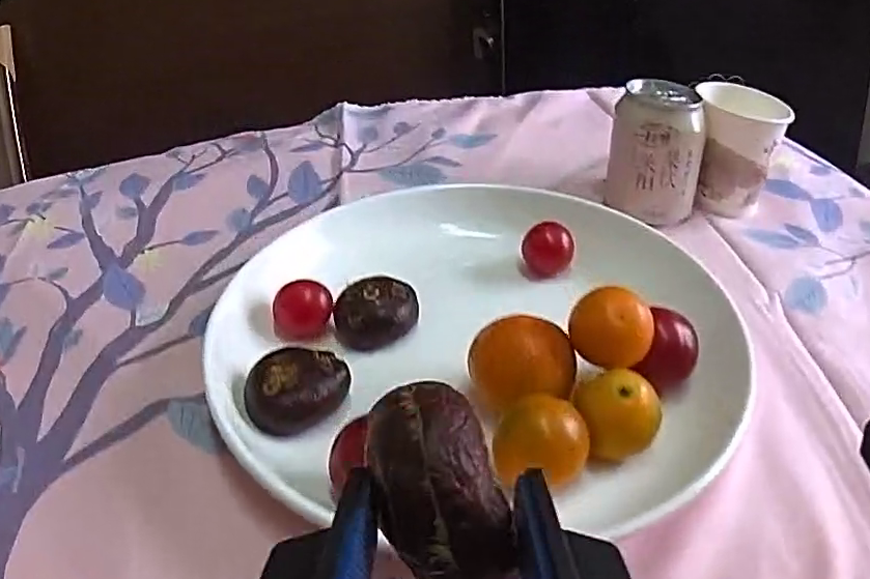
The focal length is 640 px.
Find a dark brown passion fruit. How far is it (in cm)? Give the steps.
Location: (440, 491)
Endpoints: (381, 513), (494, 475)
Apparent span = sqrt((494 - 381)^2 + (513 - 475)^2) = 119 px
True span: about 2.1 cm
Depth = focal length * true span / apparent span = 640 * 2.1 / 119 = 11.3 cm
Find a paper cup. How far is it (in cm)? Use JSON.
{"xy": [740, 147], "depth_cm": 38.6}
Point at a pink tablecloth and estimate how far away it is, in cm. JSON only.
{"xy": [38, 313], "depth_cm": 34.0}
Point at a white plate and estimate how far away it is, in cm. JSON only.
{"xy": [453, 230], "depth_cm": 38.1}
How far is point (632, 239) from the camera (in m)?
0.353
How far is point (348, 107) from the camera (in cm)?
56.9
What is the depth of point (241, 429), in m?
0.240
